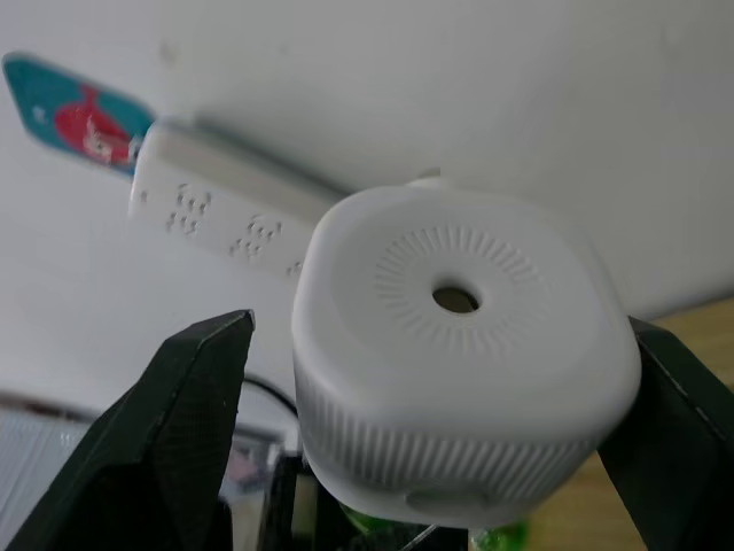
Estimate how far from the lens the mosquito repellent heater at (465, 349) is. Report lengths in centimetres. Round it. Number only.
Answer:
7
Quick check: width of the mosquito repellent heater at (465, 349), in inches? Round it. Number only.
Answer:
2
